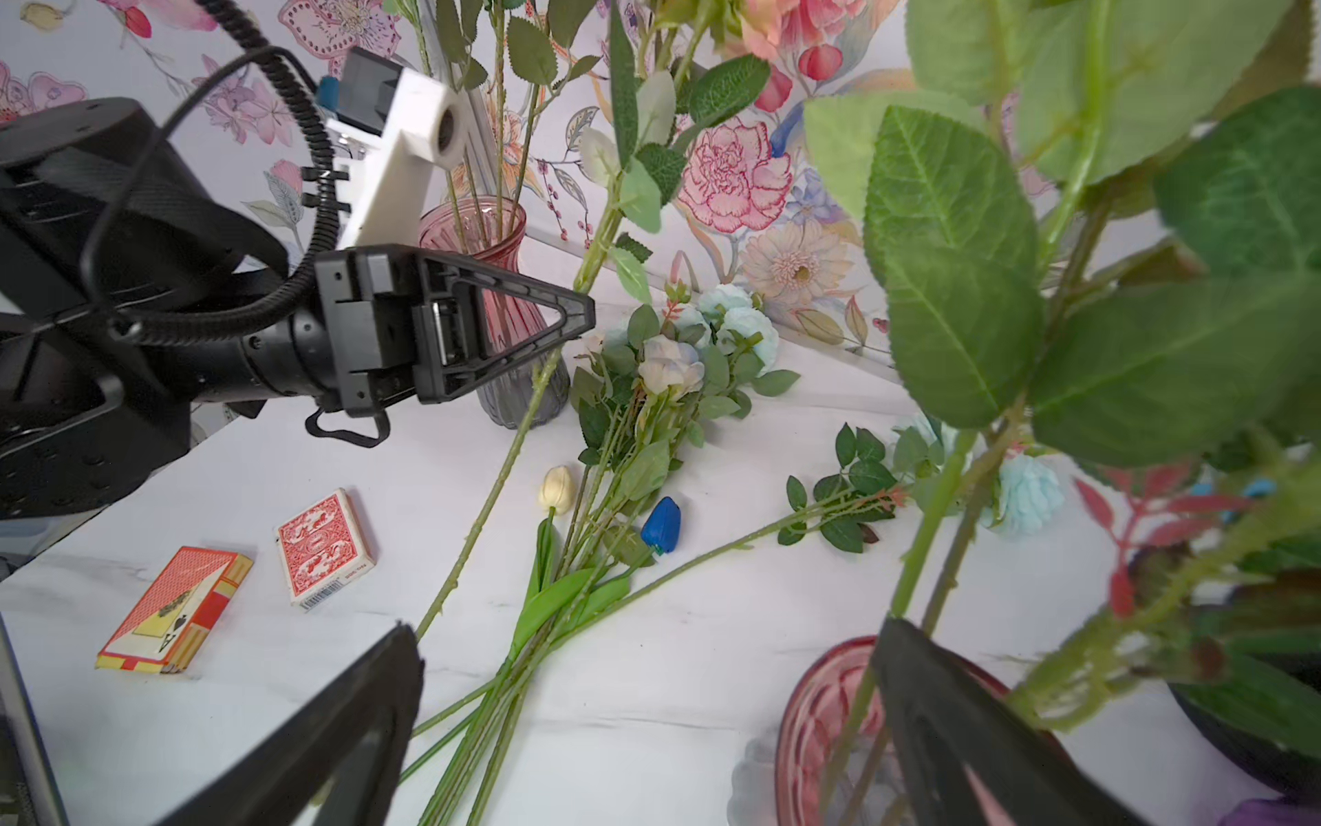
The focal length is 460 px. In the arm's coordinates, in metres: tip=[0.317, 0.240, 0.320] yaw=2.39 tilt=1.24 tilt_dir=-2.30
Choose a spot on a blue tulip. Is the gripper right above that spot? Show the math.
Blue tulip: pixel (662, 523)
Where the gripper would land: (679, 812)
Gap right in the image ≈ -0.005 m
Gap up in the image ≈ 0.181 m
Image right, in the arm's axes = (cos(yaw), sin(yaw)) = (cos(2.39), sin(2.39)) = (-0.731, 0.683)
Image up, in the arm's axes = (-sin(yaw), cos(yaw)) = (-0.683, -0.731)
Move = gap right × image right + gap up × image up = -0.005 × (-0.731, 0.683) + 0.181 × (-0.683, -0.731) = (-0.120, -0.136) m
Target = tip + move = (0.317, 0.240) + (-0.120, -0.136) = (0.197, 0.104) m
Length of the move = √((-0.120)² + (-0.136)²) = 0.181 m
Lined up (within 0.02 m)? 0.181 ≥ 0.02, so no
